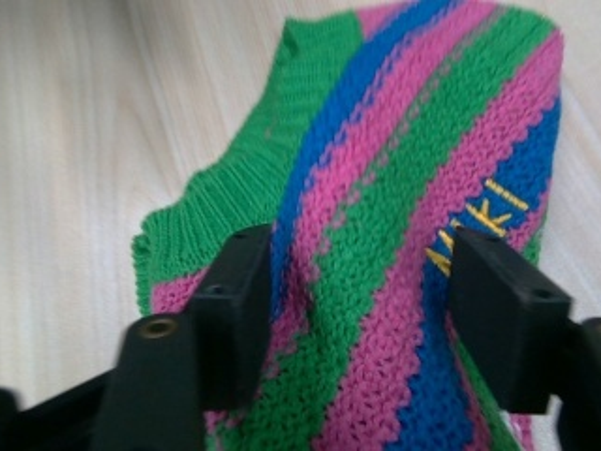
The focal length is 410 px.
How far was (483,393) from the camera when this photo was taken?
0.083 m

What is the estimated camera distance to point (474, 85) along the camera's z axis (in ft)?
0.392

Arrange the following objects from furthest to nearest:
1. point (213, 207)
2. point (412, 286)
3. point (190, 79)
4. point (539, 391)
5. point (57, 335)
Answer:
point (190, 79) > point (57, 335) > point (213, 207) > point (412, 286) > point (539, 391)

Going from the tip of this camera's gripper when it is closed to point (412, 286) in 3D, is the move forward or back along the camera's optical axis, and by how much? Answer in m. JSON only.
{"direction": "back", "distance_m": 0.025}

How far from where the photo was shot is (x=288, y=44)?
0.517 feet

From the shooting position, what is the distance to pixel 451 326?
8.7 centimetres

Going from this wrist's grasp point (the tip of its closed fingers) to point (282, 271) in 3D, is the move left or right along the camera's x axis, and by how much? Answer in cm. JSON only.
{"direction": "left", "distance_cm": 1.8}

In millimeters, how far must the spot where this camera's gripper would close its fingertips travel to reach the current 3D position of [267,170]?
34

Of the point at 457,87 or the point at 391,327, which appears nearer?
the point at 391,327

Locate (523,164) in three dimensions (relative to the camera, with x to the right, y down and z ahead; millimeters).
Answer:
(56, -15, 99)

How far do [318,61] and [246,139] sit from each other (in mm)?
35

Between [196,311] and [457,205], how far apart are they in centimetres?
6.4

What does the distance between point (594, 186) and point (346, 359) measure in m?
0.111

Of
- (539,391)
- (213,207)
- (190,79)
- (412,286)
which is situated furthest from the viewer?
(190,79)

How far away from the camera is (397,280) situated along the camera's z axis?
0.086 meters

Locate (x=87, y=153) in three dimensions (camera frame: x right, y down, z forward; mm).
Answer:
(-82, -28, 162)

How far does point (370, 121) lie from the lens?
0.343ft

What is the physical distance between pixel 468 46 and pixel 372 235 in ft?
0.267

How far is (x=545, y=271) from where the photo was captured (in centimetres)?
12.6

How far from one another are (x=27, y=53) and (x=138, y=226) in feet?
0.337

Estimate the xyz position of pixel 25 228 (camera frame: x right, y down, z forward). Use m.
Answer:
(-0.101, 0.001, 0.155)

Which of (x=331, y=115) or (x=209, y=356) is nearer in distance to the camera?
(x=209, y=356)

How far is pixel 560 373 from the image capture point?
0.211ft

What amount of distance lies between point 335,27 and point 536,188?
0.088m

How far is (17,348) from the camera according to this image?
140mm

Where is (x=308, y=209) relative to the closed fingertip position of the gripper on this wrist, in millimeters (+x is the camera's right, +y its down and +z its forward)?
(-12, -10, -20)

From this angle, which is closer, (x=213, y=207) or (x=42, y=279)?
(x=213, y=207)
